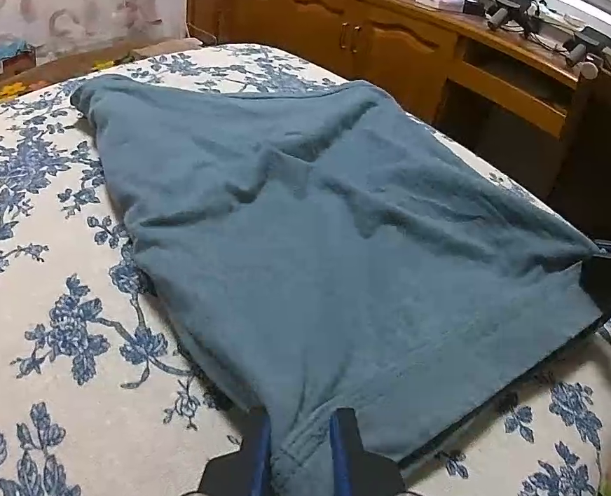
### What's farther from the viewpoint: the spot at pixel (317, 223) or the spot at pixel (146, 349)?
the spot at pixel (317, 223)

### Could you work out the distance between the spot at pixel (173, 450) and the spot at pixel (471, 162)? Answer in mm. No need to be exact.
approx. 280 millimeters

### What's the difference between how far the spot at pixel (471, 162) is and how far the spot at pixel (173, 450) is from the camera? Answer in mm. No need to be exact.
approx. 179 millimeters

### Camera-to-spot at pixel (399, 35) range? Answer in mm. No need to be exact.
approx. 1240 millimeters

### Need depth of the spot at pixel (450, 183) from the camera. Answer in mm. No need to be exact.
approx. 243 millimeters

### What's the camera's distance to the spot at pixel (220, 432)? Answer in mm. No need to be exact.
approx. 135 millimeters

